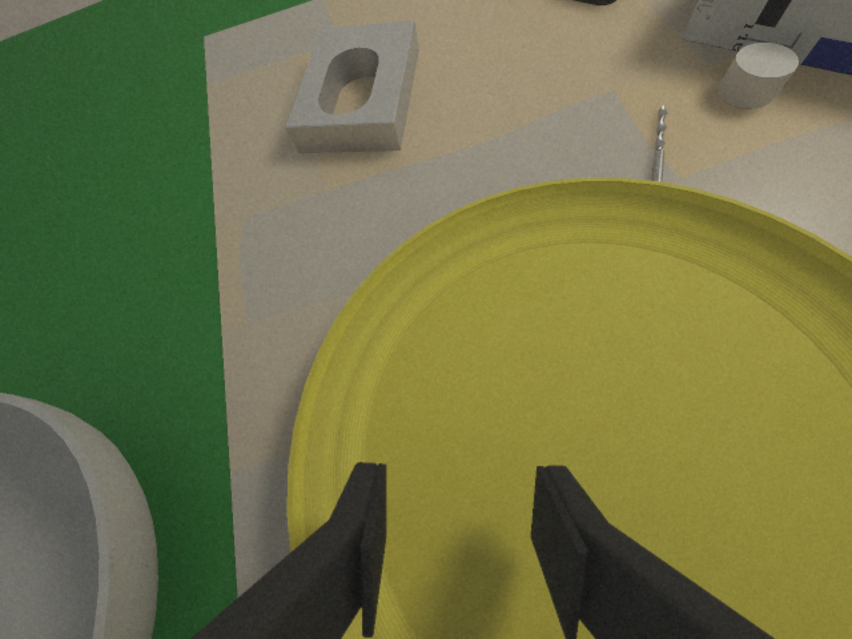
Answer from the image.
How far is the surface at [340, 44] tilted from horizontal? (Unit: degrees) 1 degree
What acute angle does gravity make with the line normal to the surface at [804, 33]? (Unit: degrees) 90 degrees
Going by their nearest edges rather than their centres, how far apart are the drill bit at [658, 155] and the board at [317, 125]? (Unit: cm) 11.7 centimeters
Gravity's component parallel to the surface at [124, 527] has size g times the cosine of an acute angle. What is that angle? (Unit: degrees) 3 degrees
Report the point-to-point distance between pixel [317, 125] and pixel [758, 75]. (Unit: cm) 19.5 centimeters
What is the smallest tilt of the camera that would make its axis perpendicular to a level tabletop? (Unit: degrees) 25 degrees
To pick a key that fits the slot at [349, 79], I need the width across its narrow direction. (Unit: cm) 2.8 centimeters
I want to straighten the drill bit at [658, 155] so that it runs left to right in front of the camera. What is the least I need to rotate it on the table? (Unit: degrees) 74 degrees
